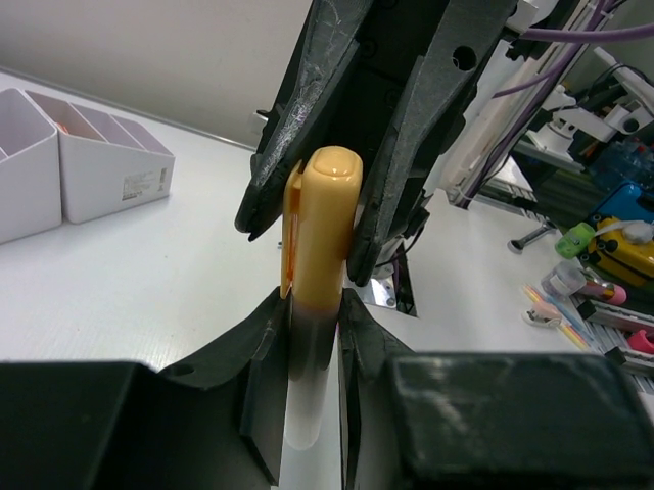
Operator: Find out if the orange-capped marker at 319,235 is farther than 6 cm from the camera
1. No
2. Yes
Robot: 2
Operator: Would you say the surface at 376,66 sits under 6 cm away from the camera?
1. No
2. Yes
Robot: 1
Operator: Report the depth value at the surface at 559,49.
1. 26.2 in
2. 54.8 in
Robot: 1
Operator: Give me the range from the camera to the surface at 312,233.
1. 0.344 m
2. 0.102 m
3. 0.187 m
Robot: 2
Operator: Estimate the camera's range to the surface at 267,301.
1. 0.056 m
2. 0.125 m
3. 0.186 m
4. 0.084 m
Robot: 2
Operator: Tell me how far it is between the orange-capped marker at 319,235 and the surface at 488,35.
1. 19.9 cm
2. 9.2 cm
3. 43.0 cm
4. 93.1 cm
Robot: 2
